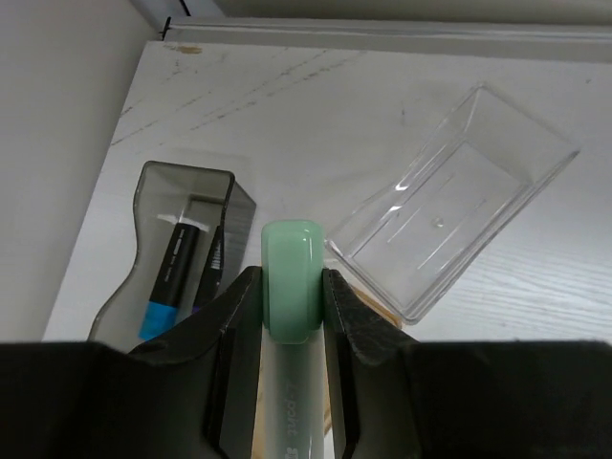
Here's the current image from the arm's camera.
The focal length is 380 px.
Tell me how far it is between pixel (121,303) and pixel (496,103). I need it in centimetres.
Roughly 35.1 cm in a straight line.
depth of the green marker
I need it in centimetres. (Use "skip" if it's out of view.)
The depth is 13.5 cm.
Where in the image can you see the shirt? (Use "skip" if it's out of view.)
skip
